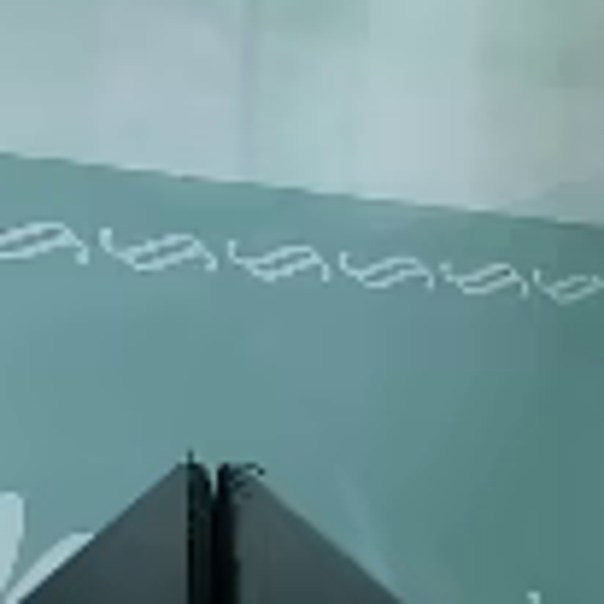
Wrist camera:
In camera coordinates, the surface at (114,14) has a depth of 0.323 m.
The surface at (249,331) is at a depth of 0.346 m.
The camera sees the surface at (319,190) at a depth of 0.359 m.
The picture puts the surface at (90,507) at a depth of 0.320 m.
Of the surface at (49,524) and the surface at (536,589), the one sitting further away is the surface at (536,589).
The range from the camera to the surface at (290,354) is 0.354 m.
